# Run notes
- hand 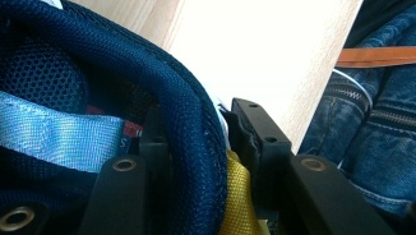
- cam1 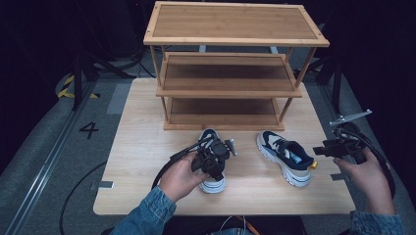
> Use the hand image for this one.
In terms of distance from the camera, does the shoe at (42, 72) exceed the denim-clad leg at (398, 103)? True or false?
False.
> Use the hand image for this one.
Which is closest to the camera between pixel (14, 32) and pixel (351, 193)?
Pixel (351, 193).
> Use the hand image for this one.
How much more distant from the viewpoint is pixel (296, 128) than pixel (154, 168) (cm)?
Approx. 12.2 cm.
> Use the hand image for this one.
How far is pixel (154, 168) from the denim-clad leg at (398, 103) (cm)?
Approx. 20.9 cm.
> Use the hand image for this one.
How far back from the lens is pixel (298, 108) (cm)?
Approx. 20.0 cm.
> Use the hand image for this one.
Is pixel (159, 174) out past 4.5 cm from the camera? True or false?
True.
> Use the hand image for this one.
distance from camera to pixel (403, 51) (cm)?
Approx. 22.5 cm.
